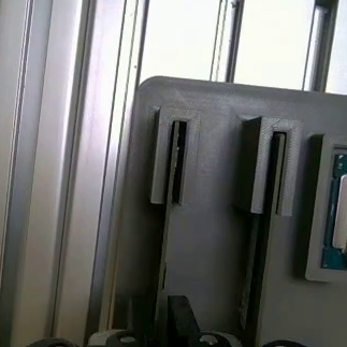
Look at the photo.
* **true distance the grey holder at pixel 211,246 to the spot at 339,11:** 113 mm
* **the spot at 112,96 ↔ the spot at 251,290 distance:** 97 mm
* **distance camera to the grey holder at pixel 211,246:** 178 mm
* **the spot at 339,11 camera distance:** 189 mm
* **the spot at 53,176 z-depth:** 176 mm
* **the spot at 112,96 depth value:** 178 mm
